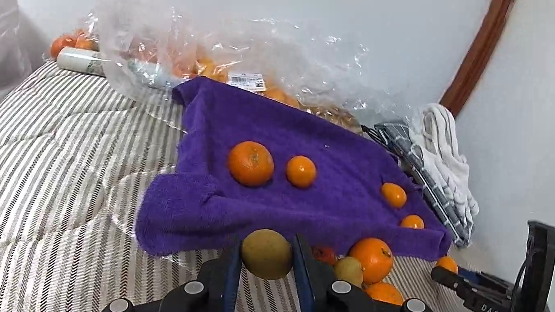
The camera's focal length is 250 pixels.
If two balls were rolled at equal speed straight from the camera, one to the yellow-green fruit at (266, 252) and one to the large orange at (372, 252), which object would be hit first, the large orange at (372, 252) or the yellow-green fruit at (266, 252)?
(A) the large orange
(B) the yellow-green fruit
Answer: (B)
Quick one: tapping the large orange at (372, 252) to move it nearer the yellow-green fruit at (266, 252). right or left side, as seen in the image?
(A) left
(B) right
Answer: (B)
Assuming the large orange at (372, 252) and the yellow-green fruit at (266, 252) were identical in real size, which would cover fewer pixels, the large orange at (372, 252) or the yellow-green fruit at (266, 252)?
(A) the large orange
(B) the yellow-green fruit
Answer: (A)
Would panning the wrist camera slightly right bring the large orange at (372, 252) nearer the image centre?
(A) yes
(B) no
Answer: (A)
